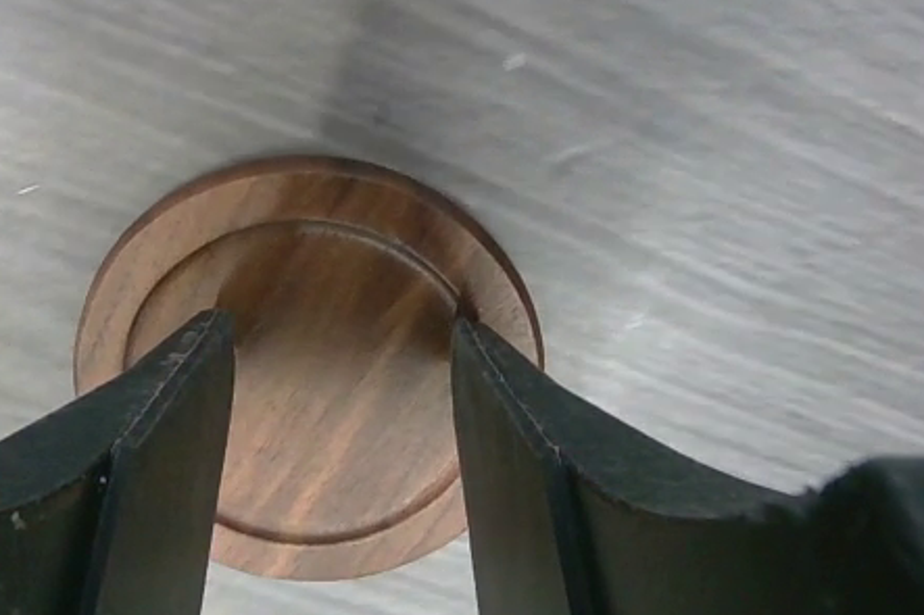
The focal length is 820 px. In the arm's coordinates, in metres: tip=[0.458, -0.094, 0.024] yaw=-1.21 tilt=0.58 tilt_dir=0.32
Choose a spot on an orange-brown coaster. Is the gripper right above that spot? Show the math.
Orange-brown coaster: pixel (341, 263)
Spot straight below the gripper: (340, 324)
Offset right in the image ≈ 0.000 m
Offset up in the image ≈ 0.013 m
Image right, in the arm's axes = (cos(yaw), sin(yaw)) = (cos(-1.21), sin(-1.21)) = (0.353, -0.936)
Image up, in the arm's axes = (-sin(yaw), cos(yaw)) = (0.936, 0.353)
Move = offset right × image right + offset up × image up = 0.000 × (0.353, -0.936) + 0.013 × (0.936, 0.353) = (0.012, 0.005) m
Goal = tip + move = (0.458, -0.094) + (0.012, 0.005) = (0.470, -0.089) m
Length of the move = √(0.012² + 0.005²) = 0.013 m
Lined up (within 0.02 m)? 0.013 < 0.02, so yes
